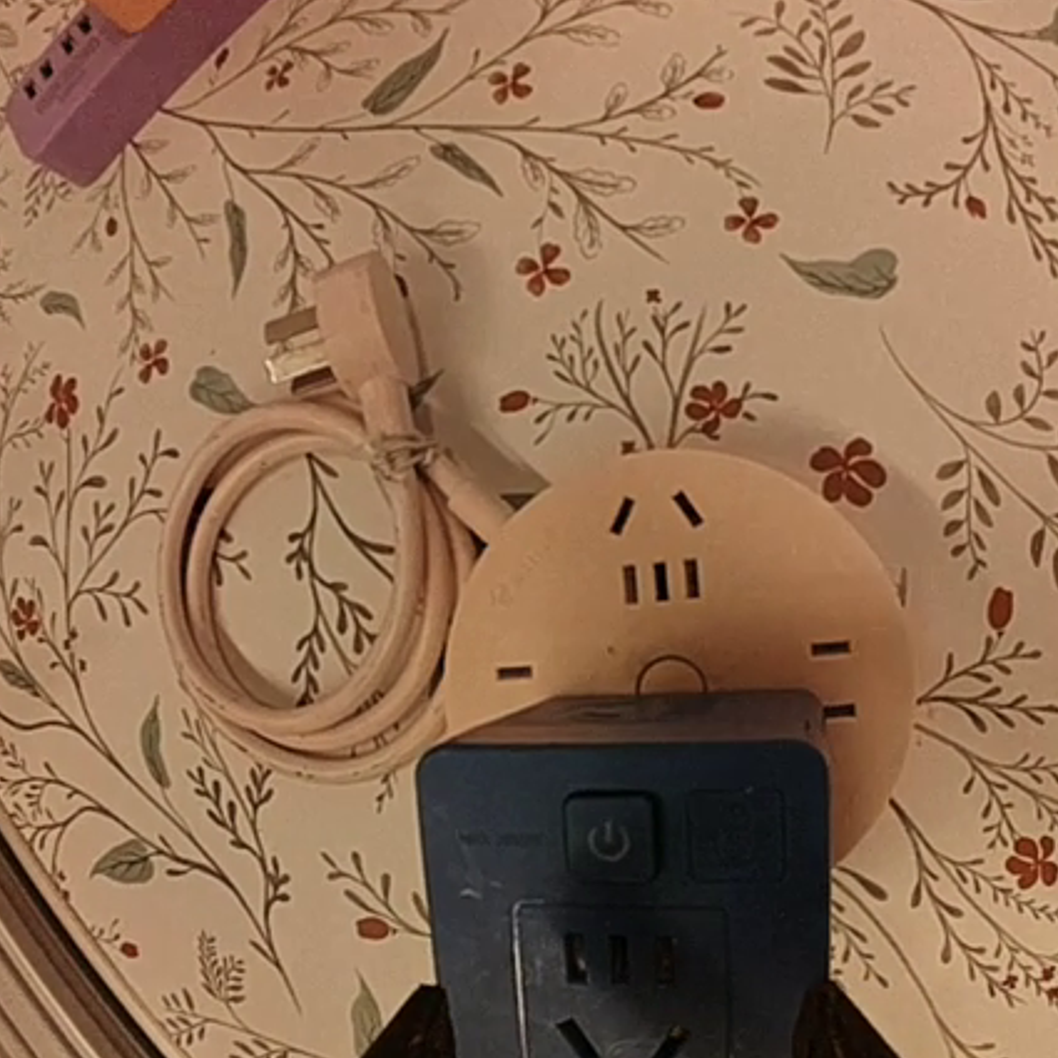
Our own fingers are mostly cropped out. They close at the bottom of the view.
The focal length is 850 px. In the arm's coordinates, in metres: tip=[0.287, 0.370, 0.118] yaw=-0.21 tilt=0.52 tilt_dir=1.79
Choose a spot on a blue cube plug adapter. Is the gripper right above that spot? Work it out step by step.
Blue cube plug adapter: pixel (623, 914)
Spot straight below the gripper: (653, 965)
Gap right in the picture ≈ -0.004 m
Gap up in the picture ≈ 0.007 m
Picture right, in the arm's axes = (cos(yaw), sin(yaw)) = (cos(-0.21), sin(-0.21)) = (0.978, -0.208)
Picture up, in the arm's axes = (-sin(yaw), cos(yaw)) = (0.208, 0.978)
Move = gap right * picture right + gap up * picture up = -0.004 * (0.978, -0.208) + 0.007 * (0.208, 0.978) = (-0.002, 0.008) m
Target = tip + move = (0.287, 0.370) + (-0.002, 0.008) = (0.285, 0.378) m
Distance to move = sqrt((-0.002)^2 + 0.008^2) = 0.008 m
Lined up (within 0.02 m)? 0.008 < 0.02, so yes
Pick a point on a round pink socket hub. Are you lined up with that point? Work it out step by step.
Round pink socket hub: pixel (673, 576)
Spot straight below the gripper: (653, 965)
Gap right in the picture ≈ -0.006 m (measured parallel to the ground, though from here the point appears right of the landing spot)
Gap up in the picture ≈ 0.057 m
Picture right, in the arm's axes = (cos(yaw), sin(yaw)) = (cos(-0.21), sin(-0.21)) = (0.978, -0.208)
Picture up, in the arm's axes = (-sin(yaw), cos(yaw)) = (0.208, 0.978)
Move = gap right * picture right + gap up * picture up = -0.006 * (0.978, -0.208) + 0.057 * (0.208, 0.978) = (0.006, 0.057) m
Target = tip + move = (0.287, 0.370) + (0.006, 0.057) = (0.293, 0.427) m
Distance to move = sqrt(0.006^2 + 0.057^2) = 0.057 m
Lined up (within 0.02 m)? 0.057 >= 0.02, so no
